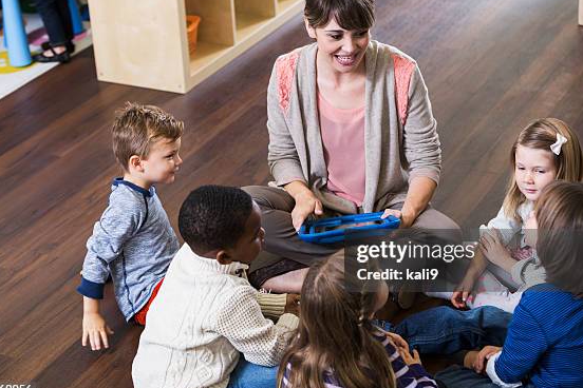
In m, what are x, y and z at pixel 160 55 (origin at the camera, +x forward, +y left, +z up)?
(3.52, 0.46, 0.49)

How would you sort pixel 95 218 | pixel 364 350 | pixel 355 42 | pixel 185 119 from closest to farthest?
pixel 364 350 → pixel 355 42 → pixel 95 218 → pixel 185 119

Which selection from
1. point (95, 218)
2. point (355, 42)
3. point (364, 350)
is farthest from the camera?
point (95, 218)

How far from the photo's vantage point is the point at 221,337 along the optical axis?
200 centimetres

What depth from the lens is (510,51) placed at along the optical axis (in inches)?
148

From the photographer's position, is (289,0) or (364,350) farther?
(289,0)

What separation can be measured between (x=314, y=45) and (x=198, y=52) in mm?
1406

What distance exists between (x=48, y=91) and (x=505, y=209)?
1.88 metres

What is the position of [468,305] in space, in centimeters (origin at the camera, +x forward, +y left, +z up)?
(236, -42, -26)

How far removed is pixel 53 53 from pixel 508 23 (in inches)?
70.3

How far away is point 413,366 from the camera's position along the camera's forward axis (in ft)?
6.31

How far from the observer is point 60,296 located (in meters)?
2.51

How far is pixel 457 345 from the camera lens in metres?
2.21

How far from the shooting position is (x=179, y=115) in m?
3.40

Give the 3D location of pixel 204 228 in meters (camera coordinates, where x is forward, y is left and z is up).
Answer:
(1.92, 0.17, -0.07)

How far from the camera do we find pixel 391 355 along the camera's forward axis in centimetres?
179

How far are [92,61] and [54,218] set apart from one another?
3.69 ft

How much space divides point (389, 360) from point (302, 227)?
2.14 feet

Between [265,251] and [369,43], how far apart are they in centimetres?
61

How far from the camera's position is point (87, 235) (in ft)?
9.01

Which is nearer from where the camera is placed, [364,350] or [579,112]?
[364,350]

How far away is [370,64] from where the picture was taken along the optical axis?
2335 mm

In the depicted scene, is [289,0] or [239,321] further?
[289,0]
